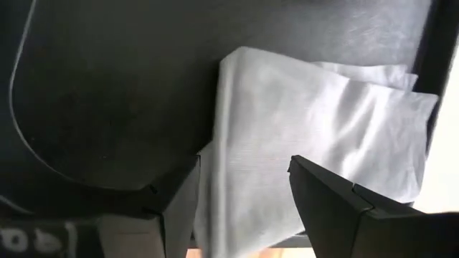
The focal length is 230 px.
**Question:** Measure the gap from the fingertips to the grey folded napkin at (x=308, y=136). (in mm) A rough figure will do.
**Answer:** 74 millimeters

